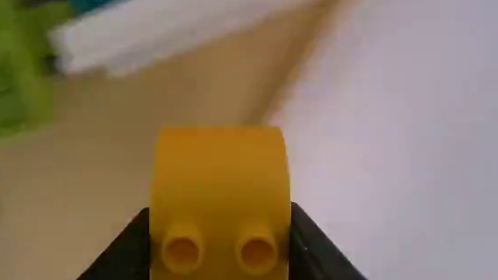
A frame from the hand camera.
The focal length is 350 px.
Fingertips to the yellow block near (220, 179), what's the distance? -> 0.8 inches
